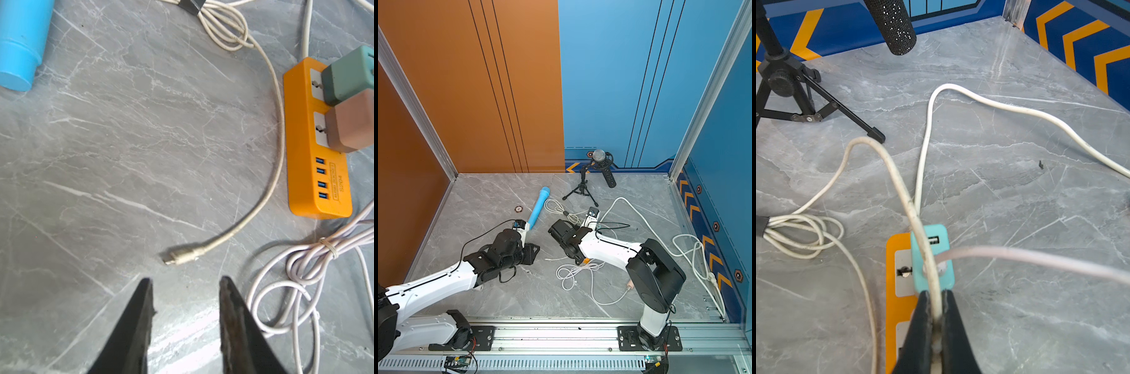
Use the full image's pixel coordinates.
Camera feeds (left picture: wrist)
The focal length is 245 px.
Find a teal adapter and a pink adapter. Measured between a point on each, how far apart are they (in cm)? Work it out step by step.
Teal adapter: pixel (352, 75), depth: about 23.4 cm
Pink adapter: pixel (360, 122), depth: about 21.8 cm
Difference across the image: about 4.4 cm
Depth difference = 23.4 - 21.8 = 1.6 cm
Total distance = sqrt(difference across the image^2 + depth difference^2) = sqrt(4.4^2 + 1.6^2) = 4.7 cm
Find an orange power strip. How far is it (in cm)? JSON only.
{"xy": [310, 184], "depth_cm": 22.6}
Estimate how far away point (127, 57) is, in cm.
22.0
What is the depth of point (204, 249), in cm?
19.9
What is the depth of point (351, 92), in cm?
23.6
